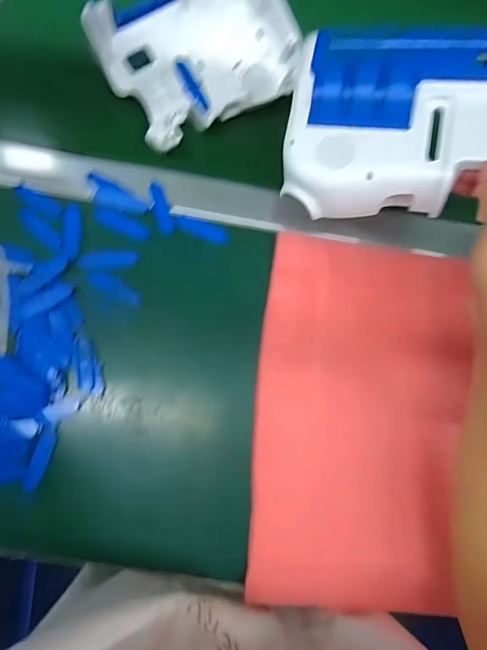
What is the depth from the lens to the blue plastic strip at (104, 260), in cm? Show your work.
Edges: (78, 260), (137, 260)
True size across the view ≈ 5.8 cm
Size in pixels = 137 - 78 = 59 px
Focal length ≈ 390 px
Distance = focal length × true size / size in pixels = 390 × 5.8 / 59 = 38.3 cm
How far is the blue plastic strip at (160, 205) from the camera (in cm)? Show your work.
Edges: (155, 181), (167, 235)
True size across the view ≈ 5.5 cm
Size in pixels = √((167 - 155)² + (235 - 181)²) = 55 px
Distance = focal length × true size / size in pixels = 390 × 5.5 / 55 = 39.0 cm
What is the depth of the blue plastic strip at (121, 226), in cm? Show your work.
Edges: (94, 212), (149, 235)
True size across the view ≈ 5.9 cm
Size in pixels = √((149 - 94)² + (235 - 212)²) = 60 px
Distance = focal length × true size / size in pixels = 390 × 5.9 / 60 = 38.4 cm
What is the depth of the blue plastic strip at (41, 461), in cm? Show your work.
Edges: (48, 424), (30, 490)
True size across the view ≈ 6.3 cm
Size in pixels = √((48 - 30)² + (490 - 424)²) = 68 px
Distance = focal length × true size / size in pixels = 390 × 6.3 / 68 = 36.1 cm
